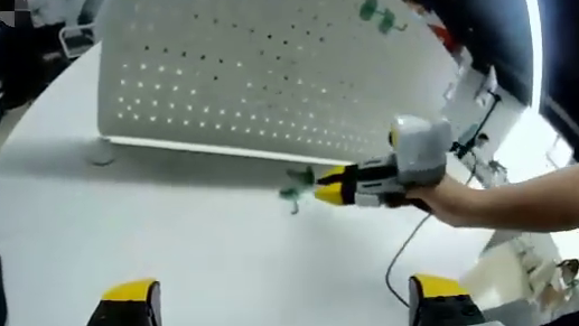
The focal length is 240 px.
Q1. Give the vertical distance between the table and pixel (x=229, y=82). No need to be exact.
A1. Its height is 5 in.

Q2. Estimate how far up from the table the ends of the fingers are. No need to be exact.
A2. I'd estimate 5 in.

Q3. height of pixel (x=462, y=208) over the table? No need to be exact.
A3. It's 6 in up.

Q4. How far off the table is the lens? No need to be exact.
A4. The camera is at 9 in.

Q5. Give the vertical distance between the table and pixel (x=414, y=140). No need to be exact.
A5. It's 7 in up.

